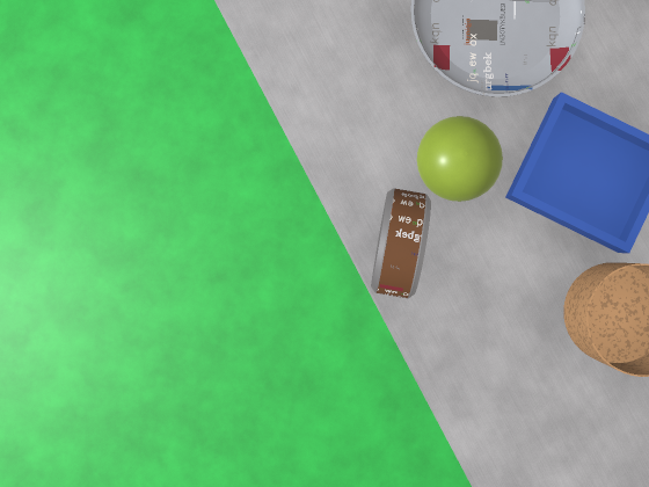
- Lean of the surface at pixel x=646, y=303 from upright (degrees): 90
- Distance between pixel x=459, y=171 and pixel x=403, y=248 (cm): 8
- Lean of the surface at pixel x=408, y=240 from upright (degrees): 87
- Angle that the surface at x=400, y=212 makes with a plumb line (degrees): 58
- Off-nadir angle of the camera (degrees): 3
